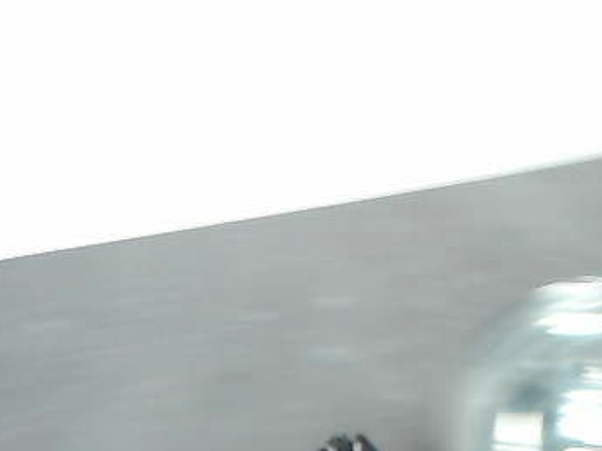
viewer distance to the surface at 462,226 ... 75 centimeters
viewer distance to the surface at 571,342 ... 37 centimeters
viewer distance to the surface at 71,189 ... 81 centimeters
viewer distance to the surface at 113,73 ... 77 centimeters
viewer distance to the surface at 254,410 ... 55 centimeters
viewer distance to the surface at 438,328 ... 61 centimeters
